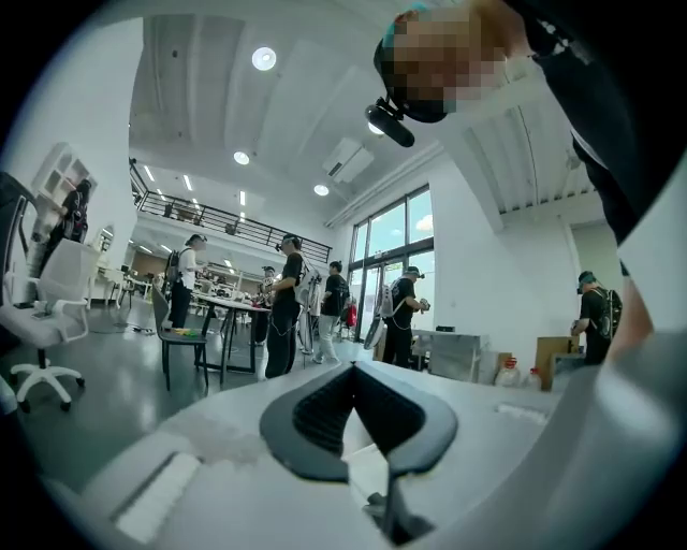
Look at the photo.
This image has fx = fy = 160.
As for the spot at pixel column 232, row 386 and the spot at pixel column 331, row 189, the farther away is the spot at pixel column 331, row 189.
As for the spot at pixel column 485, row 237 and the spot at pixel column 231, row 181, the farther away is the spot at pixel column 231, row 181.
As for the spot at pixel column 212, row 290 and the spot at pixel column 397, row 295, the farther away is the spot at pixel column 212, row 290.
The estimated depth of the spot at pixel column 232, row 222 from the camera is 4.84 m.
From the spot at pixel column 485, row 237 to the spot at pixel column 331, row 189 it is 5.20 m.
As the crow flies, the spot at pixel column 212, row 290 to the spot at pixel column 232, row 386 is 4.68 m.
